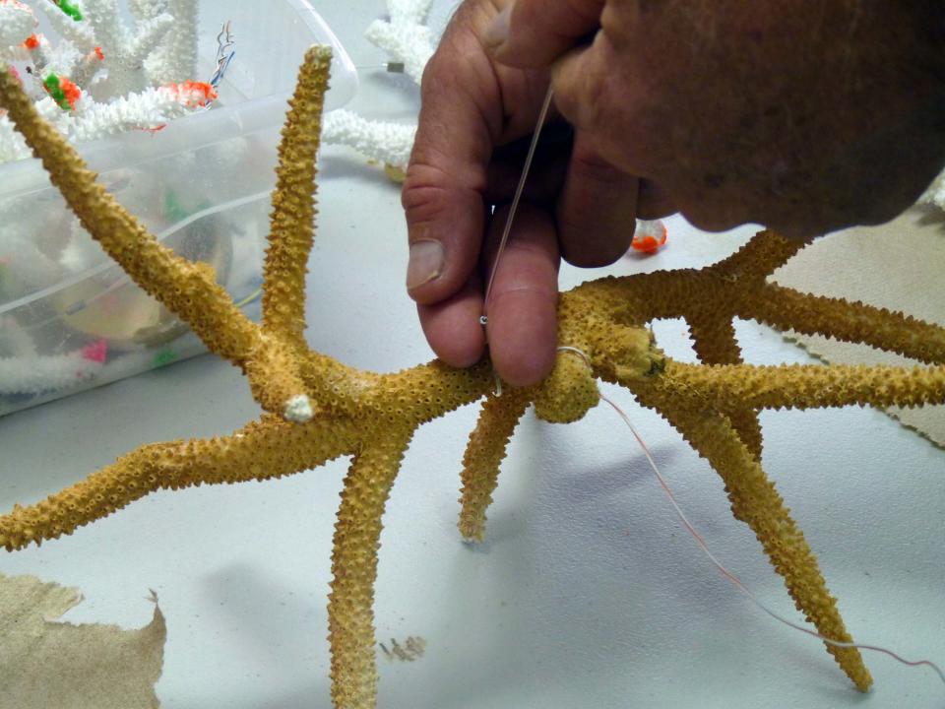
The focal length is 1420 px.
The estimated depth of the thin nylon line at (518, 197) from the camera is 17.1 inches.
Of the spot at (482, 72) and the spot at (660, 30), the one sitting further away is the spot at (482, 72).
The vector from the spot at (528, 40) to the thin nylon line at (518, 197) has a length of 3.7 inches.
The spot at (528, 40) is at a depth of 13.6 inches.
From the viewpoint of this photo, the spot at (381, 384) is 16.4 inches away.
